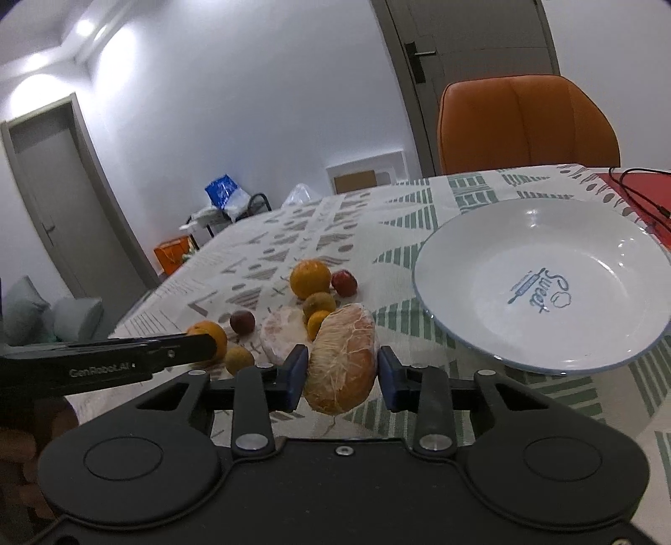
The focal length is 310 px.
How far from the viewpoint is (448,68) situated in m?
1.287

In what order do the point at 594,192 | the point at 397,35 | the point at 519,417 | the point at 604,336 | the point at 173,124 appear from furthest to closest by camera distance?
1. the point at 173,124
2. the point at 397,35
3. the point at 594,192
4. the point at 604,336
5. the point at 519,417

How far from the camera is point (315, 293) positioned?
0.899 ft

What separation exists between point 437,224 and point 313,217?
0.228m

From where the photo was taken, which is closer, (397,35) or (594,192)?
(594,192)

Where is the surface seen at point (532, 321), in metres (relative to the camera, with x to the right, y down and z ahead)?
(0.133, 0.032, 0.191)

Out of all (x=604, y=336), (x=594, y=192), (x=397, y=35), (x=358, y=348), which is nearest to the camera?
(x=358, y=348)

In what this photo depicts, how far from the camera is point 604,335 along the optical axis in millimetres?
151

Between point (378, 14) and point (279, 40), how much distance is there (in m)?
0.573

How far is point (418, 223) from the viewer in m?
0.367

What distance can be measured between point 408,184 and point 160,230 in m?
2.599

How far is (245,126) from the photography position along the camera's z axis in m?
1.743

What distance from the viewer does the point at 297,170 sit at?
185.2 centimetres

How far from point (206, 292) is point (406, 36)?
5.245ft

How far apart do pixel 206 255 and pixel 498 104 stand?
734 mm

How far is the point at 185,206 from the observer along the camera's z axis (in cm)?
221.4

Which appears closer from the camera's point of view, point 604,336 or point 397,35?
point 604,336

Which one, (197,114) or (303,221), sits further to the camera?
(197,114)

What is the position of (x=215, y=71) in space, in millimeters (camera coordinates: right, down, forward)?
(-812, -1298, 1538)

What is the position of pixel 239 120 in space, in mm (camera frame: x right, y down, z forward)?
(-665, -988, 1726)

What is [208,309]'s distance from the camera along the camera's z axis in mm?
351

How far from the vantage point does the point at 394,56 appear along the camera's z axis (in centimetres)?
132.0

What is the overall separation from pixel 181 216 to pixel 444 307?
8.358 feet
